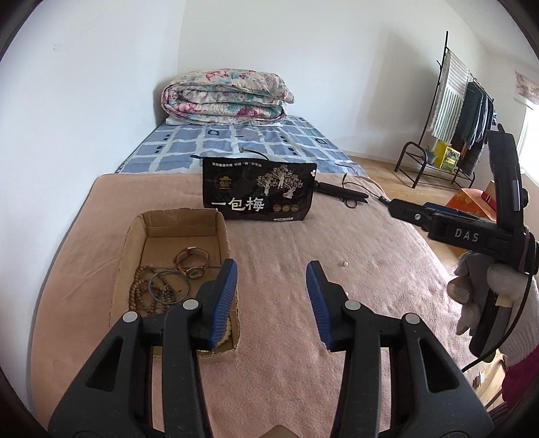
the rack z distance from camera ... 166.9 cm
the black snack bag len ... 23.2 cm
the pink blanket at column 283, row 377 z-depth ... 21.7 cm
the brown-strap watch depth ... 31.9 cm
